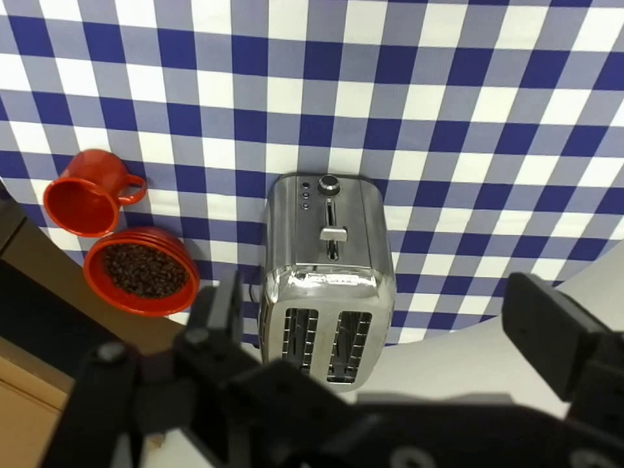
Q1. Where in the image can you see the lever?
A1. (333,234)

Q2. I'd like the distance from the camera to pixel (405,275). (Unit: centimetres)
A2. The depth is 73.9 centimeters.

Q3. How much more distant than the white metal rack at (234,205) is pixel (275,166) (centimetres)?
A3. I don't see the white metal rack anywhere in the frame.

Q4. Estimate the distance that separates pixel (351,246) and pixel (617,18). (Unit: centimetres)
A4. I'd say 35.2 centimeters.

